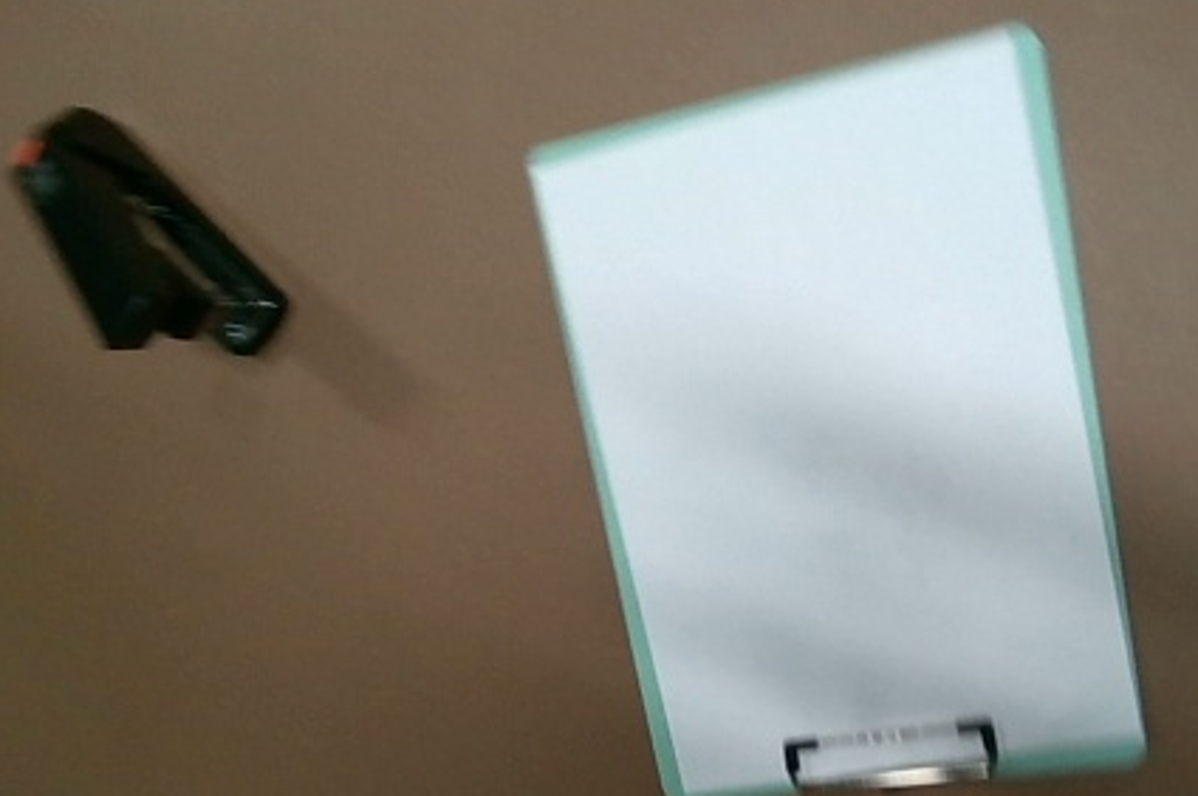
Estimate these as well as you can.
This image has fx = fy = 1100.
check: width of the white clipboard < 500 mm? Answer yes or no. yes
how long the white clipboard in real life approximately 309 mm
